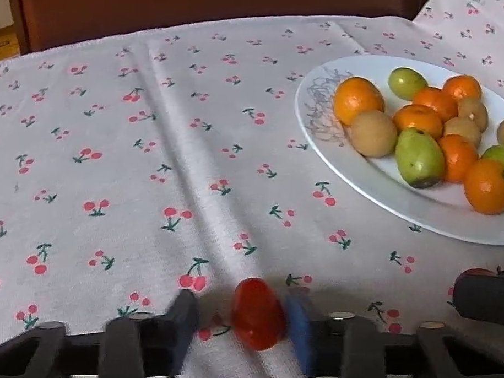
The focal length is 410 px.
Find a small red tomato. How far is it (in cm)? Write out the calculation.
Position in the image: (258, 314)
Endpoints: (252, 278), (262, 349)
Size in pixels = √((262 − 252)² + (349 − 278)²) = 72 px
Real size ≈ 2.9 cm
Distance = focal length × real size ÷ size in pixels = 410 × 2.9 ÷ 72 = 16.5 cm
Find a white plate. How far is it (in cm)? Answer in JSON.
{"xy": [441, 208], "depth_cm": 20.3}
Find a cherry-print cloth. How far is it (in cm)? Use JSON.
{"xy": [80, 183], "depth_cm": 21.5}
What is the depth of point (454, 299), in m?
0.158
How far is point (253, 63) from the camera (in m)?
0.314
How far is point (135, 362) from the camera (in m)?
0.078
